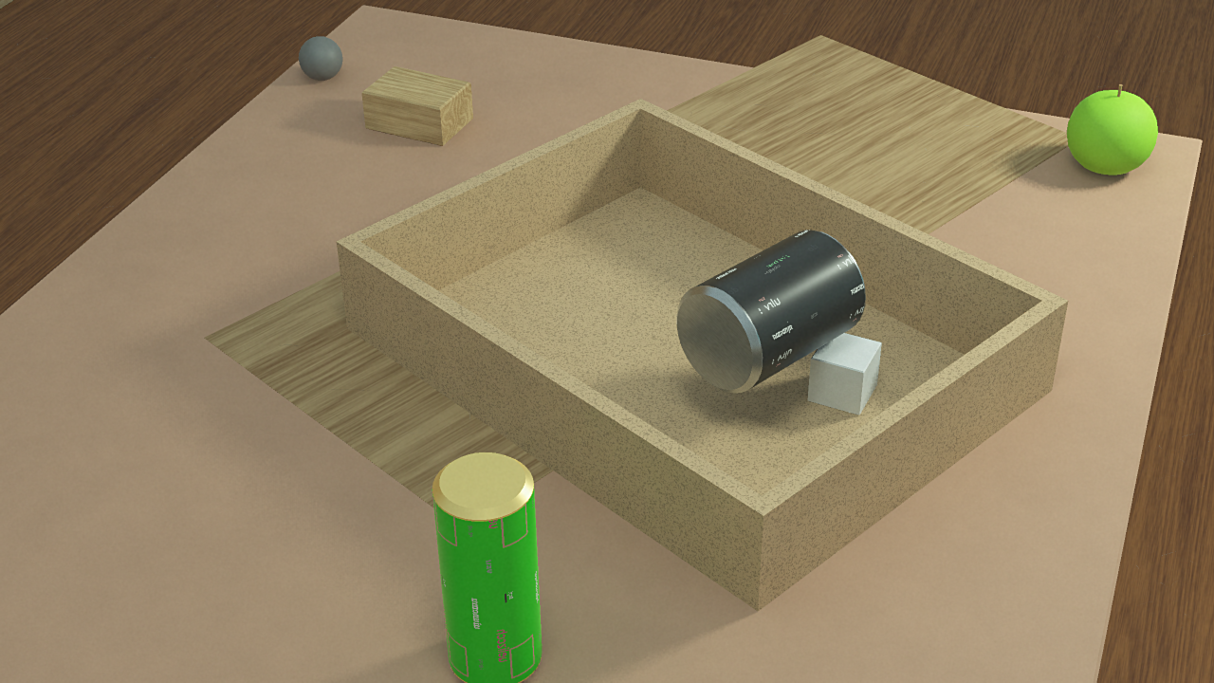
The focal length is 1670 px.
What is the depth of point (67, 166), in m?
2.84
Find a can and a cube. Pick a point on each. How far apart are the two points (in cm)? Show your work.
Can: pixel (770, 310), depth ≈ 104.0 cm
Cube: pixel (844, 373), depth ≈ 110.2 cm
Offset across the image ≈ 6.8 cm
Depth offset = 110.2 − 104.0 = 6.2 cm
Total distance = √(offset across the image² + depth offset²) = √(6.8² + 6.2²) = 9.2 cm
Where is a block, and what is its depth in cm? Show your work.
Location: (417, 105)
Opposite edges: (362, 94), (473, 117)
Size in pixels = √((473 − 362)² + (117 − 94)²) = 113 px
True size ≈ 9.7 cm
Distance from the camera = focal length × true size ÷ size in pixels = 1670 × 9.7 ÷ 113 = 143.4 cm
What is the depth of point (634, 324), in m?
1.20
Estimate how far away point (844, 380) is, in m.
1.11
